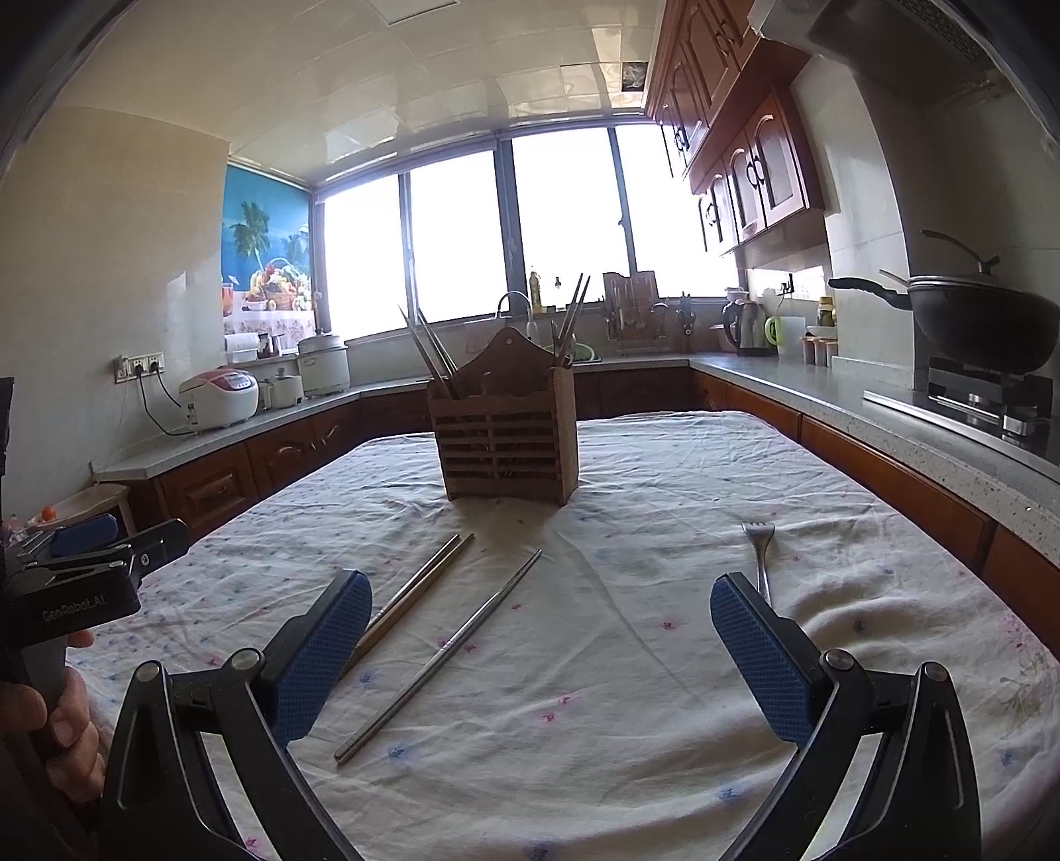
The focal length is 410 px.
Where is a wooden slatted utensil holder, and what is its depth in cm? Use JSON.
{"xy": [509, 438], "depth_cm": 41.5}
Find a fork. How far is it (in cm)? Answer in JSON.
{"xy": [760, 533], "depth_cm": 28.0}
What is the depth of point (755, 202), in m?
1.08
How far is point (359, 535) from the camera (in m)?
0.38
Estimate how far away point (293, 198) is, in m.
1.91
